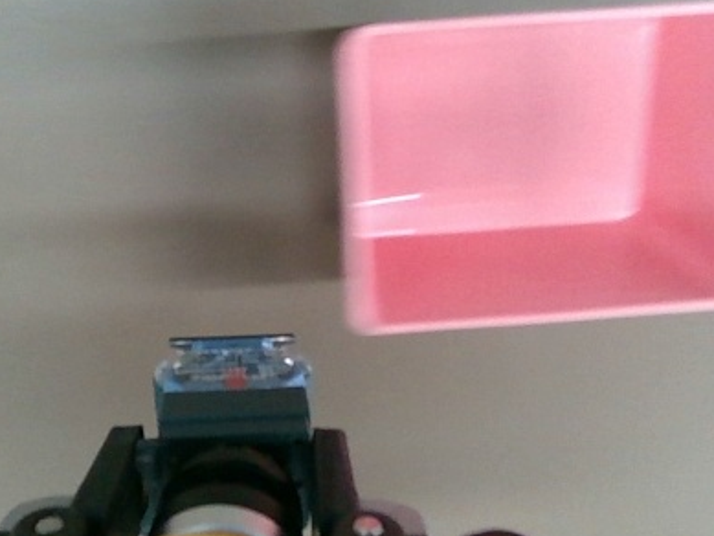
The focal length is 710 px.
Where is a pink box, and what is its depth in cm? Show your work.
Pixel: (549, 166)
Opposite edges: (565, 13), (586, 317)
Size in the image = √((586 − 565)² + (317 − 13)²) = 305 px
True size ≈ 12.4 cm
Depth = focal length × true size ÷ size in the image = 710 × 12.4 ÷ 305 = 28.9 cm
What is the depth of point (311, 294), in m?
0.331
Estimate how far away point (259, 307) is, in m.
0.332
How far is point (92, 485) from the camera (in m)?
0.133
